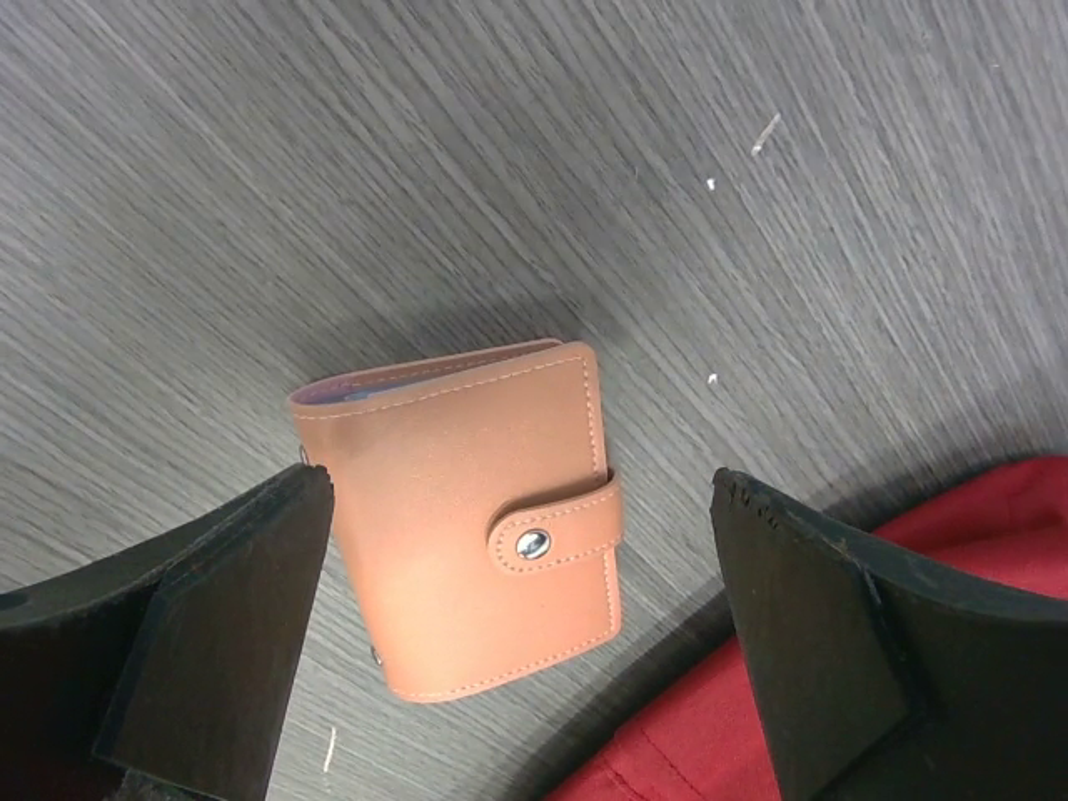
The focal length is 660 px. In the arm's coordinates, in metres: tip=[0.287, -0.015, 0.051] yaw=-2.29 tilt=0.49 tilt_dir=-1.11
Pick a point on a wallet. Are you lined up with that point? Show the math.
Wallet: pixel (479, 496)
Going straight down, the gripper lands at: (507, 446)
Offset right in the picture ≈ -0.007 m
Offset up in the picture ≈ -0.014 m
Picture right, in the arm's axes = (cos(yaw), sin(yaw)) = (cos(-2.29), sin(-2.29)) = (-0.659, -0.752)
Picture up, in the arm's axes = (-sin(yaw), cos(yaw)) = (0.752, -0.659)
Move = offset right × picture right + offset up × picture up = -0.007 × (-0.659, -0.752) + (-0.014) × (0.752, -0.659) = (-0.006, 0.014) m
Goal = tip + move = (0.287, -0.015) + (-0.006, 0.014) = (0.281, -0.001) m
Length of the move = √((-0.006)² + 0.014²) = 0.015 m
Lined up (within 0.02 m)? 0.015 < 0.02, so yes
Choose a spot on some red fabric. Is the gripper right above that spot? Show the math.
Red fabric: pixel (695, 746)
Going straight down, the gripper lands at: (507, 446)
Offset right in the picture ≈ 0.063 m
Offset up in the picture ≈ -0.120 m
Picture right, in the arm's axes = (cos(yaw), sin(yaw)) = (cos(-2.29), sin(-2.29)) = (-0.659, -0.752)
Picture up, in the arm's axes = (-sin(yaw), cos(yaw)) = (0.752, -0.659)
Move = offset right × picture right + offset up × picture up = 0.063 × (-0.659, -0.752) + (-0.120) × (0.752, -0.659) = (-0.132, 0.032) m
Goal = tip + move = (0.287, -0.015) + (-0.132, 0.032) = (0.155, 0.017) m
Length of the move = √((-0.132)² + 0.032²) = 0.136 m
Lined up (within 0.02 m)? 0.136 ≥ 0.02, so no
